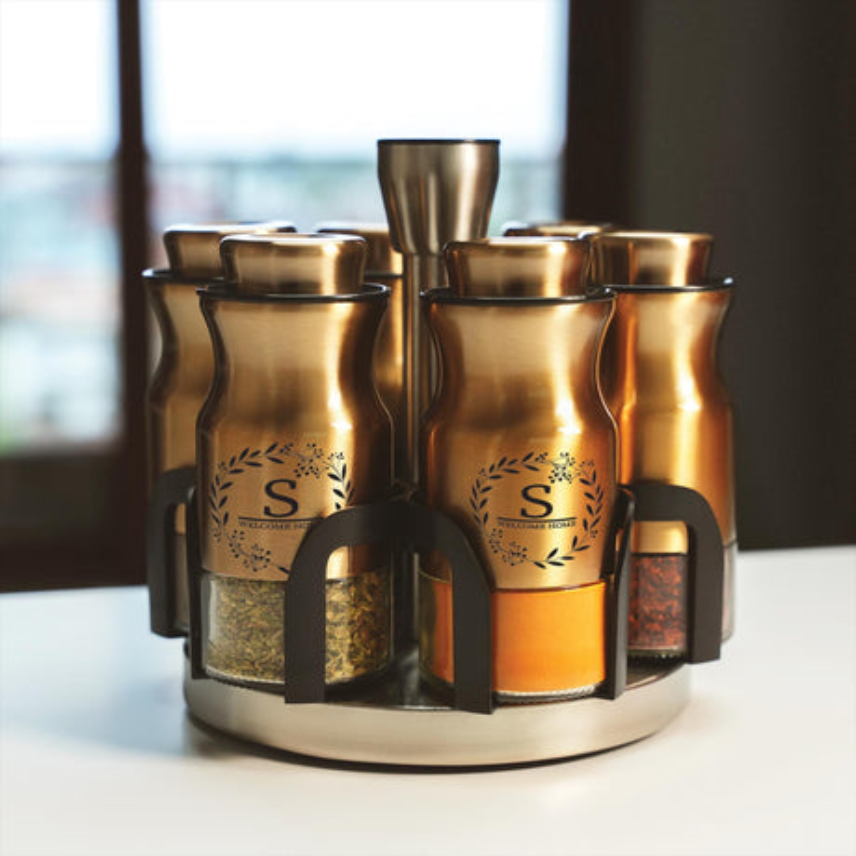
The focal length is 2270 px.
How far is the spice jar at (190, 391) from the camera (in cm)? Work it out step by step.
Edges: (285, 220), (174, 637)
Physical size ~ 12.4 cm
Size in the image = sqrt((285 - 174)**2 + (637 - 220)**2) = 432 px
Depth = focal length * physical size / size in the image = 2270 * 12.4 / 432 = 65.2 cm
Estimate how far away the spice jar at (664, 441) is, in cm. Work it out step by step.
Edges: (640, 230), (680, 656)
Physical size ~ 11.9 cm
Size in the image = sqrt((680 - 640)**2 + (656 - 230)**2) = 428 px
Depth = focal length * physical size / size in the image = 2270 * 11.9 / 428 = 63.1 cm
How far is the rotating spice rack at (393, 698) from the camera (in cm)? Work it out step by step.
Edges: (149, 612), (723, 630)
Physical size ~ 15.2 cm
Size in the image = sqrt((723 - 149)**2 + (630 - 612)**2) = 574 px
Depth = focal length * physical size / size in the image = 2270 * 15.2 / 574 = 60.1 cm
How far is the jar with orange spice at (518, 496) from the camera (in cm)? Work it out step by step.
Edges: (523, 237), (515, 698)
Physical size ~ 11.8 cm
Size in the image = sqrt((523 - 515)**2 + (698 - 237)**2) = 461 px
Depth = focal length * physical size / size in the image = 2270 * 11.8 / 461 = 58.1 cm
